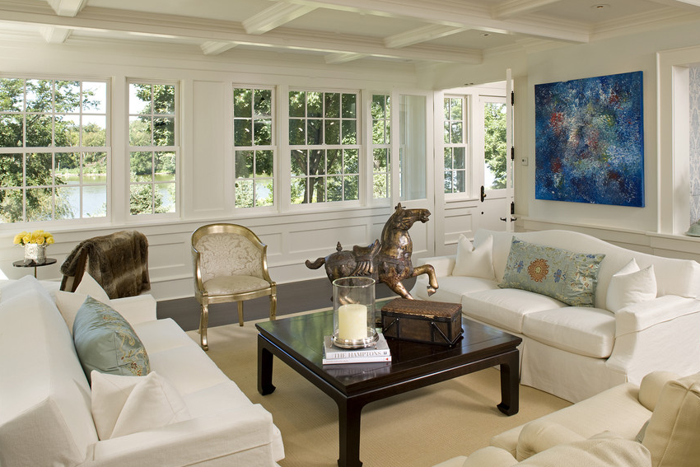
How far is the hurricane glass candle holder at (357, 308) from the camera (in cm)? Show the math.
Edges: (355, 276), (354, 348)
Physical size ≈ 36.9 cm
Size in the image = √((355 - 354)² + (348 - 276)²) = 72 px
Focal length ≈ 610 px
Distance from the camera = focal length × physical size / size in the image = 610 × 36.9 / 72 = 312.6 cm
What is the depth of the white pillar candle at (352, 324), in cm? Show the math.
Edges: (352, 303), (352, 340)
Physical size ≈ 18.7 cm
Size in the image = 340 - 303 = 37 px
Distance from the camera = focal length × physical size / size in the image = 610 × 18.7 / 37 = 308.3 cm
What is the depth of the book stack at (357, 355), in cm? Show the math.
Edges: (323, 350), (388, 347)
Physical size ≈ 33.1 cm
Size in the image = √((388 - 323)² + (350 - 347)²) = 65 px
Distance from the camera = focal length × physical size / size in the image = 610 × 33.1 / 65 = 310.6 cm
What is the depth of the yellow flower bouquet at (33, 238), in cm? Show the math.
Edges: (13, 239), (53, 238)
Physical size ≈ 33.4 cm
Size in the image = √((53 - 13)² + (239 - 238)²) = 40 px
Distance from the camera = focal length × physical size / size in the image = 610 × 33.4 / 40 = 509.4 cm
